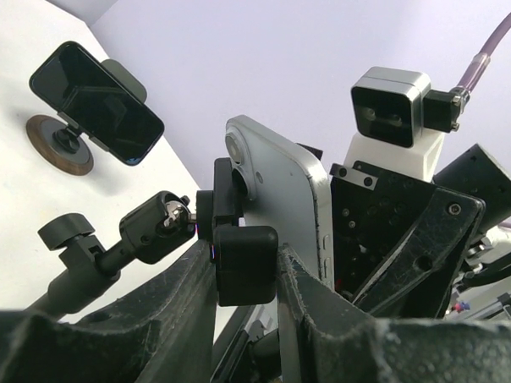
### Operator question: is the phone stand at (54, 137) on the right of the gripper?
No.

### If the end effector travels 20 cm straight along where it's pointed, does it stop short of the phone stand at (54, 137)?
Yes.

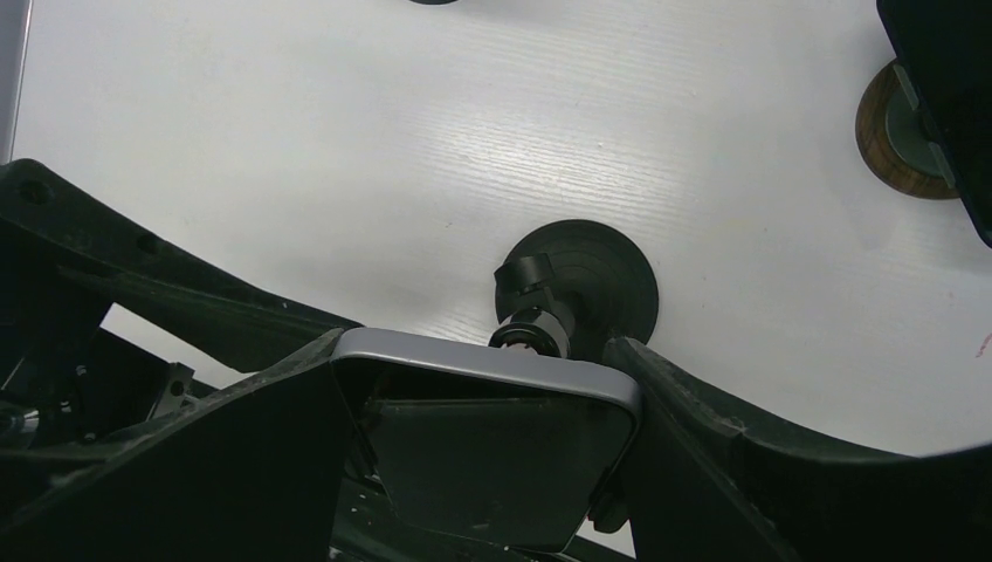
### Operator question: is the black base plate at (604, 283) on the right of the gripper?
Yes.

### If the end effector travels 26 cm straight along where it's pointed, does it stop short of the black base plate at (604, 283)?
No.

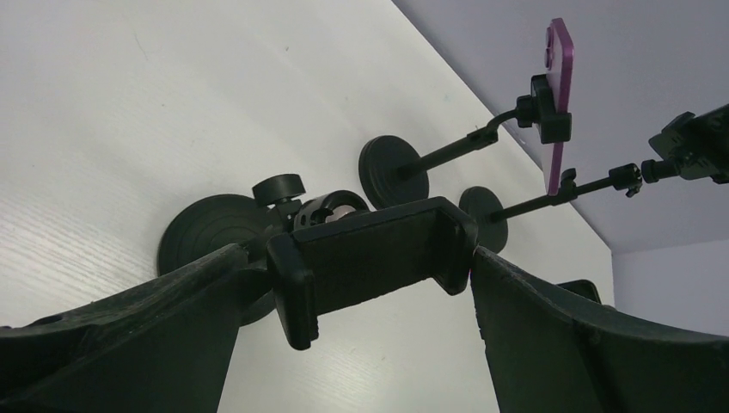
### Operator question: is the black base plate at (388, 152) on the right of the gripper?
Yes.

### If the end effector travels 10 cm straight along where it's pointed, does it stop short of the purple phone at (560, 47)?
Yes.

